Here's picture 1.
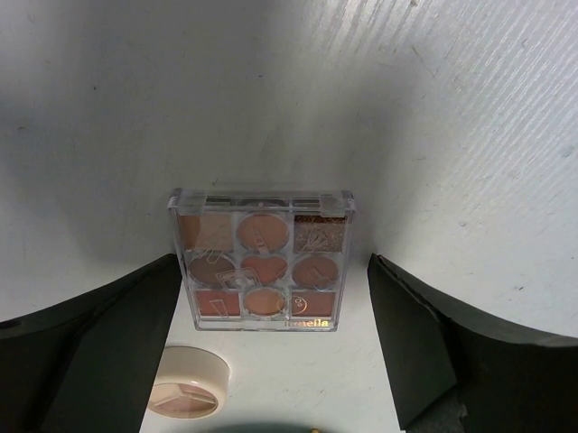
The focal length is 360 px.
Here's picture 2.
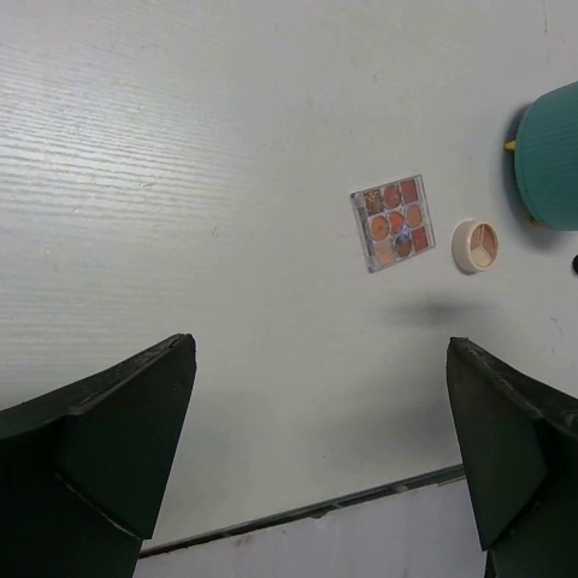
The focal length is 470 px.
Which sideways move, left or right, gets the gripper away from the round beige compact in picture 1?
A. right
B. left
A.

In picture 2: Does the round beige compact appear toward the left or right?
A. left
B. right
B.

